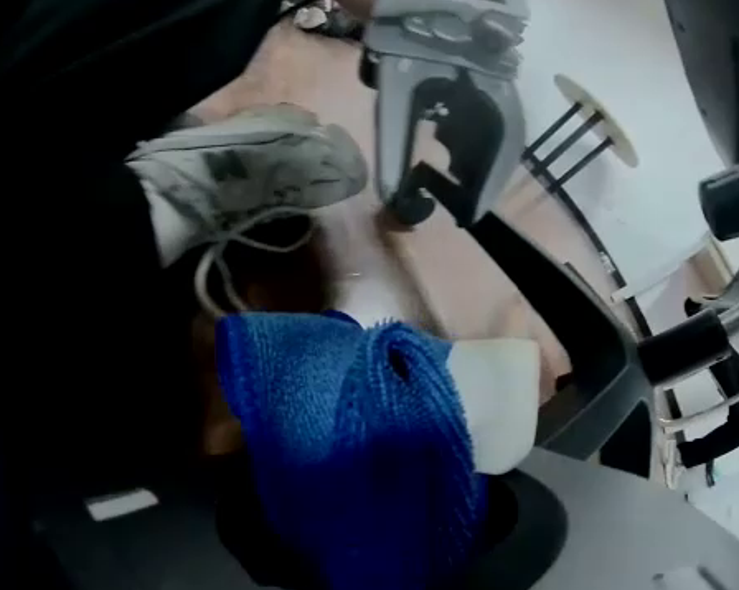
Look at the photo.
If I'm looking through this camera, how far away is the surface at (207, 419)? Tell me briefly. 0.139 m, roughly.
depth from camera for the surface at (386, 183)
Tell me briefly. Close to 0.142 m.
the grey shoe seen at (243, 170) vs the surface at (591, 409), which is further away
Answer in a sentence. The grey shoe seen at (243, 170) is more distant.
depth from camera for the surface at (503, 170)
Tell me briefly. Close to 0.144 m.
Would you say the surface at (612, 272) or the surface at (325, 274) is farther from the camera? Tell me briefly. The surface at (612, 272).
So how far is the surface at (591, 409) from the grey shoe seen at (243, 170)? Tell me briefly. Roughly 0.289 m in a straight line.
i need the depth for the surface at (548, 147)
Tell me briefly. 1.771 m or so.
